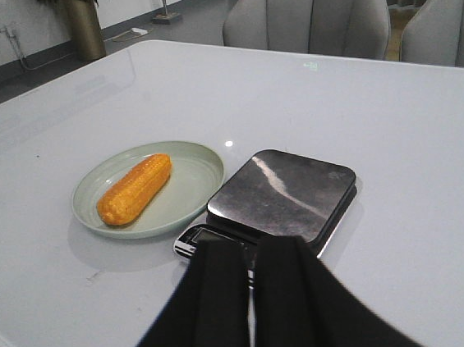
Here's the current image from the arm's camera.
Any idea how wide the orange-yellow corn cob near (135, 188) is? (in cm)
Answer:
4.6 cm
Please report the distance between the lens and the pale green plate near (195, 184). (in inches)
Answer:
21.3 in
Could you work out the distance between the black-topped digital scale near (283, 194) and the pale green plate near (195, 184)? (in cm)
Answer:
14.0 cm
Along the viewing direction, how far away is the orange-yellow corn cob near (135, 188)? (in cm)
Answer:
49.3 cm
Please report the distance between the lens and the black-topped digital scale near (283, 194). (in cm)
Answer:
45.3 cm
